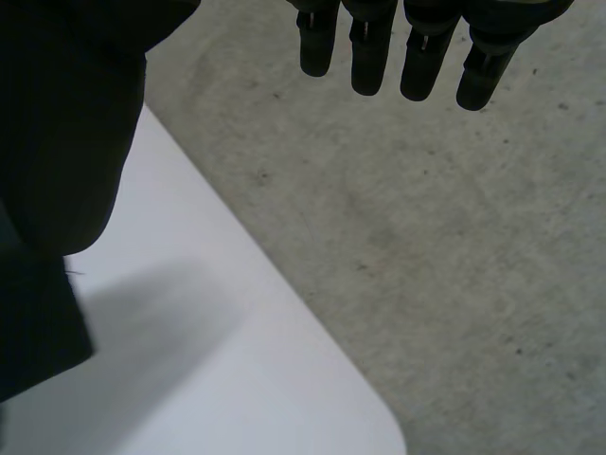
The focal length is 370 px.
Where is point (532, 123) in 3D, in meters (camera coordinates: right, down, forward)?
(0.306, -0.132, 0.485)

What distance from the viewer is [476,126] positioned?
499 millimetres

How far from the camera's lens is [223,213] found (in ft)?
1.82

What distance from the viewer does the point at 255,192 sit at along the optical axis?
0.58 m

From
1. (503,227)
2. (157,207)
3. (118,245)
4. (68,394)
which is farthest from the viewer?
(503,227)

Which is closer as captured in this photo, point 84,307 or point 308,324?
point 84,307

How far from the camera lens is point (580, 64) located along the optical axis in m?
0.47

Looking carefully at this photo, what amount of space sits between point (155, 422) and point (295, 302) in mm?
331

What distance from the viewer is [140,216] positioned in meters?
0.37

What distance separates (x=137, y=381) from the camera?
0.25m

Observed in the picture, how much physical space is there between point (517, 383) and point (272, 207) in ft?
1.45

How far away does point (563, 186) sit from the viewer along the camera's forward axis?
488 mm

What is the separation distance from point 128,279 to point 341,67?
398mm

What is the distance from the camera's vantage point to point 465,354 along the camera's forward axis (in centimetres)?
54.5

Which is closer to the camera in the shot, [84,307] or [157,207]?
[84,307]

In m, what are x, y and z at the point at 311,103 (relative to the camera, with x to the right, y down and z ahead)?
(0.018, -0.174, 0.539)

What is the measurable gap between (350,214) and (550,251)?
0.28m

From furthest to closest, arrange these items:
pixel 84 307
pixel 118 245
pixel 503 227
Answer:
pixel 503 227 > pixel 118 245 > pixel 84 307

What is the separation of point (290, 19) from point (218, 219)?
11.92 inches

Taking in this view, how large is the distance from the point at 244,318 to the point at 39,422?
0.23 m

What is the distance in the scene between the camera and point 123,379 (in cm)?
23.9

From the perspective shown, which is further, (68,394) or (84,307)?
(84,307)

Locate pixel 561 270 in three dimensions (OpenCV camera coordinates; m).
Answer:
(0.356, 0.063, 0.503)
